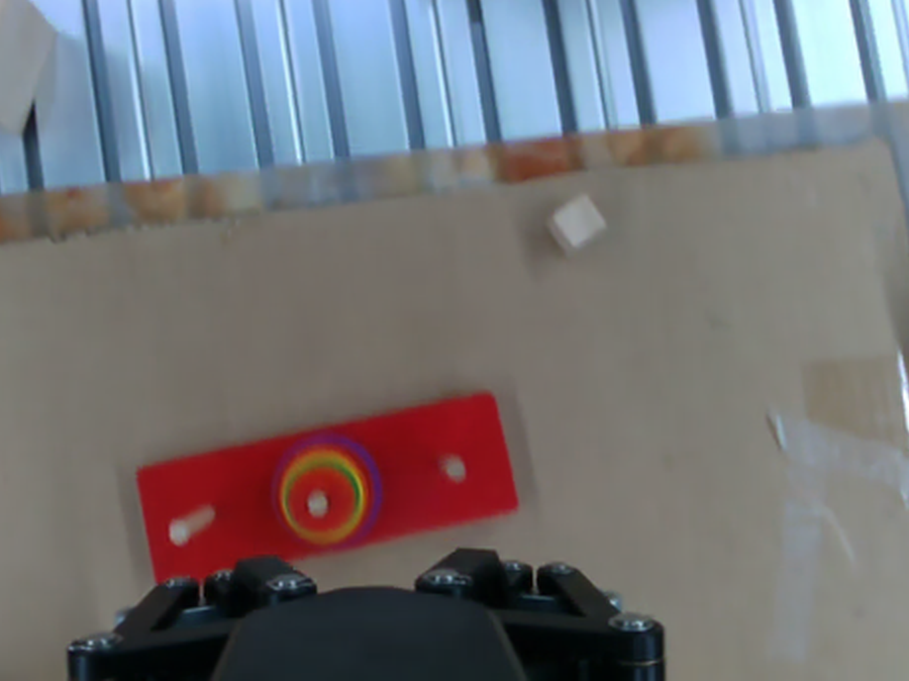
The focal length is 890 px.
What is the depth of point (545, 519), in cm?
44.8
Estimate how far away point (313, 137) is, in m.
0.472
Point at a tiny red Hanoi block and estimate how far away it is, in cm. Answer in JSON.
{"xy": [339, 486], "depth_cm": 39.4}
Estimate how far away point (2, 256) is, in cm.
46.2
